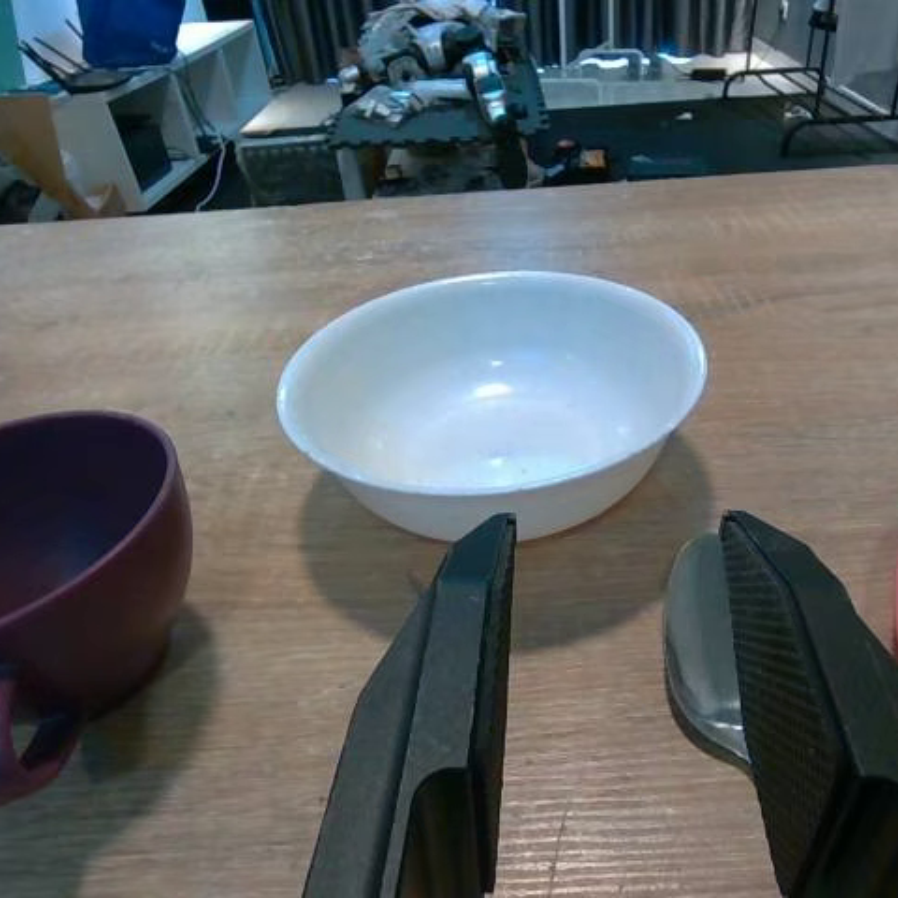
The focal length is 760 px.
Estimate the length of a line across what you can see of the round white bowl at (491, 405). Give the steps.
True span ≈ 14.0 cm
Edges: (275, 405), (696, 405)
Span in the image = 696 - 275 = 421 px
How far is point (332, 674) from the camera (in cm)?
23.3
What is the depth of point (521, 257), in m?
0.484
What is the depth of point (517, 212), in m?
0.550
